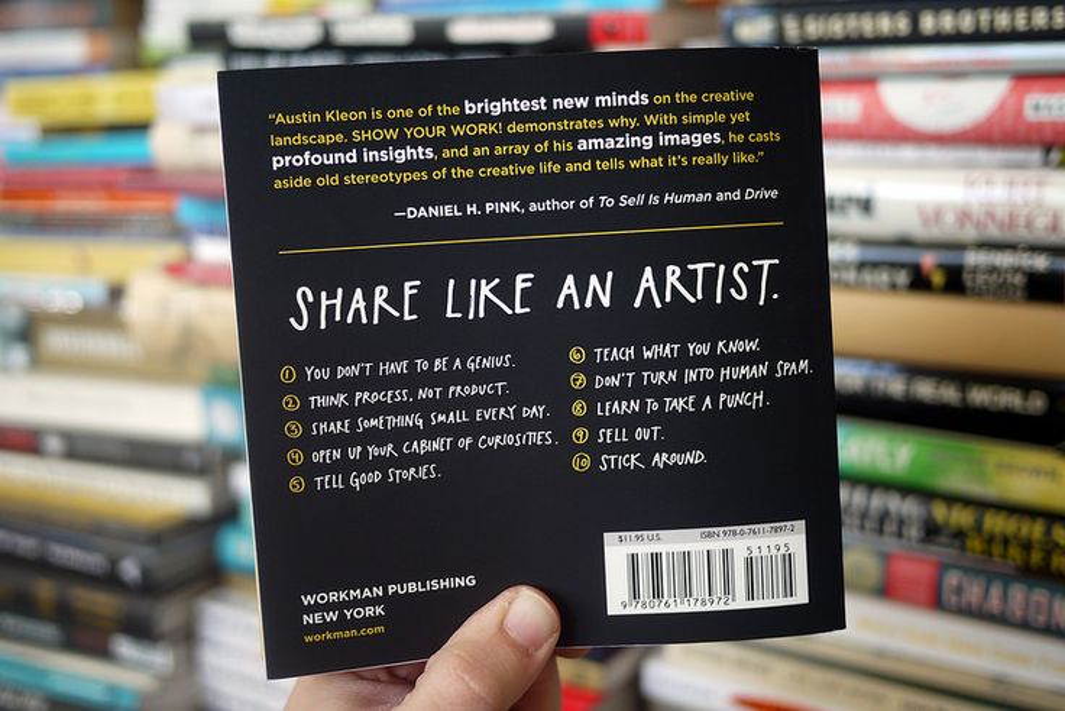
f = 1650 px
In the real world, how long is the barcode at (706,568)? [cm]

5.1 centimetres

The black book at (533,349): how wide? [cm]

16.0 centimetres

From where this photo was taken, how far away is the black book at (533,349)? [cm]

42.1 centimetres

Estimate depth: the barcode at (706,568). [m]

0.425 metres

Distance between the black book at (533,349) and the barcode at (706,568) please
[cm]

7.2 centimetres

